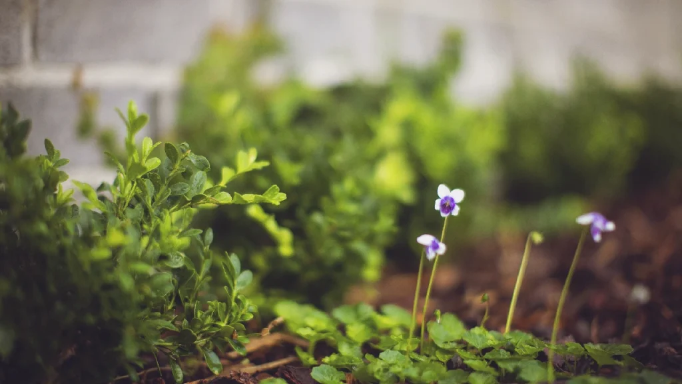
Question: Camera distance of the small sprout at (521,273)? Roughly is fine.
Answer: The depth of the small sprout at (521,273) is 38 centimetres.

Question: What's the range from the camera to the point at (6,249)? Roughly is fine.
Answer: From the viewpoint of this photo, the point at (6,249) is 31 centimetres away.

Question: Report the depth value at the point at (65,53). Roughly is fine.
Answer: The camera depth at the point at (65,53) is 51 centimetres.

